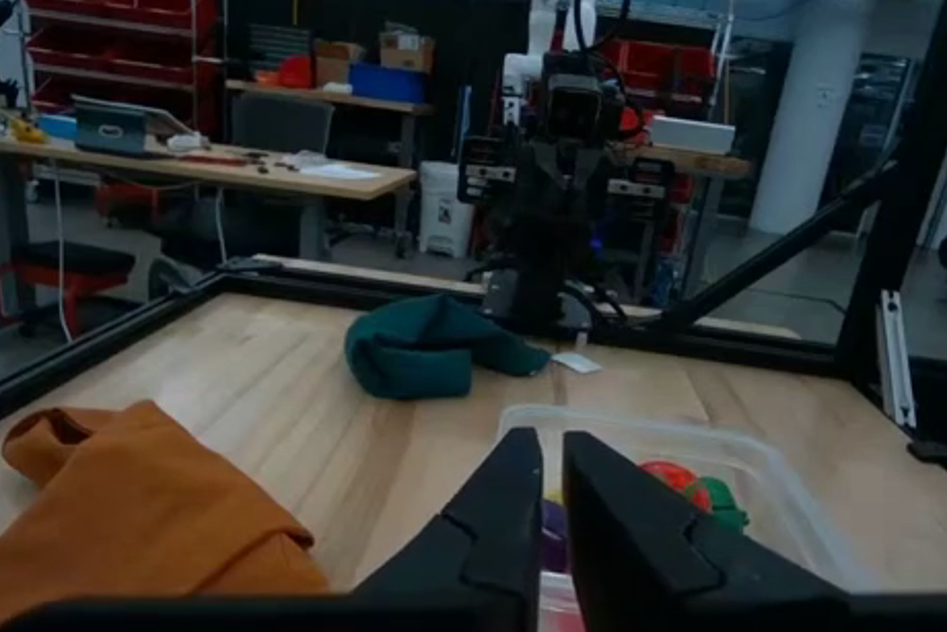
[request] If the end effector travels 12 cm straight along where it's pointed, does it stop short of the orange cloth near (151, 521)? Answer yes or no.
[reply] yes
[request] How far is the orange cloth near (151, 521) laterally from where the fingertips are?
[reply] 18.3 cm to the left, roughly.
